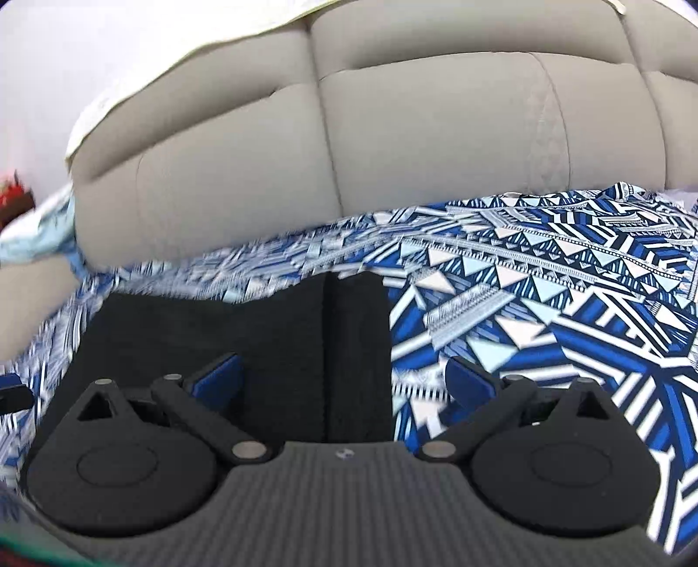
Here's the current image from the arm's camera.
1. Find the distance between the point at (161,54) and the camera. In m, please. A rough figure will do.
0.46 meters.
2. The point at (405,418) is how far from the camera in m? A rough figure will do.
0.16 meters.
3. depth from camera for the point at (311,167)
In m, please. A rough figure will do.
0.48 meters.
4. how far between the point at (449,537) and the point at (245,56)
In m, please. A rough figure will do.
0.62 meters.
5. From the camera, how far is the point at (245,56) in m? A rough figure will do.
0.45 meters.
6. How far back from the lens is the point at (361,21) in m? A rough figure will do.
0.41 meters.
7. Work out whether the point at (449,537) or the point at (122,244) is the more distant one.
The point at (122,244).
